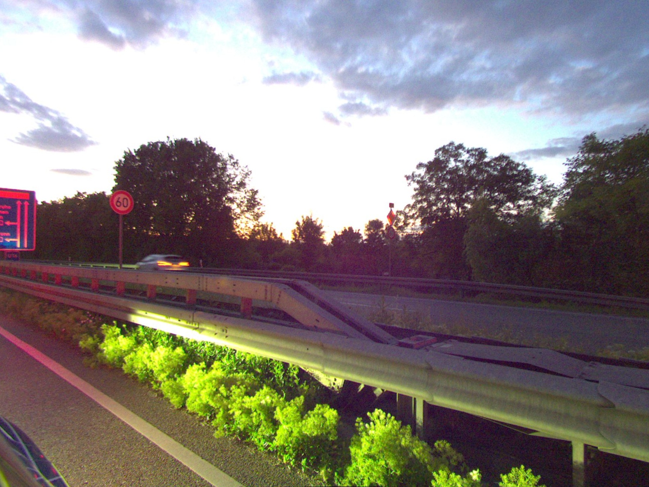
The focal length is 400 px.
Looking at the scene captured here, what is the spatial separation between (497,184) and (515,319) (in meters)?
24.0

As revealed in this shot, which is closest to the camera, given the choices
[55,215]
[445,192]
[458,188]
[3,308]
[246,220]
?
[3,308]

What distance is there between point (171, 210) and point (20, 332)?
25.6m

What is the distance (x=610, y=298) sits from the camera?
1215cm

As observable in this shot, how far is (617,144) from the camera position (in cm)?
1415

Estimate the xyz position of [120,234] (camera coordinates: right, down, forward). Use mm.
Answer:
(-21213, -929, 43157)

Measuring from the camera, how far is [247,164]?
37.3 metres

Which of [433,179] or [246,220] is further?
[246,220]

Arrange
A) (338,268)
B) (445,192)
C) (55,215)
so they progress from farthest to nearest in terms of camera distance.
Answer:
1. (55,215)
2. (338,268)
3. (445,192)

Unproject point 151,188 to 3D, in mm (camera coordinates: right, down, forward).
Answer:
(-14902, -4656, 35581)

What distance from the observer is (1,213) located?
2240 cm

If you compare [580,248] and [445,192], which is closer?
[580,248]

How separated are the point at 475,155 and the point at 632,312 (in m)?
24.1

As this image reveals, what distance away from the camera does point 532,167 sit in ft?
100

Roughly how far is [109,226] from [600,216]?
43.8m

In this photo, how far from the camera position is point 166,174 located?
117 feet

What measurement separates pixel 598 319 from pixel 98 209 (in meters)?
49.4

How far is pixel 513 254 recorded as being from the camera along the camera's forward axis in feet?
59.5

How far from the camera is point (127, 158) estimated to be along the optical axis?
3846 cm

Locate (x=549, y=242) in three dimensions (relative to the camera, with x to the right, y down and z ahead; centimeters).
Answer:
(969, -3, 1703)

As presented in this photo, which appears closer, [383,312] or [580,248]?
[383,312]

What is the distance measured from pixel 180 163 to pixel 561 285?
29.6m

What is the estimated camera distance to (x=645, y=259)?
14154mm
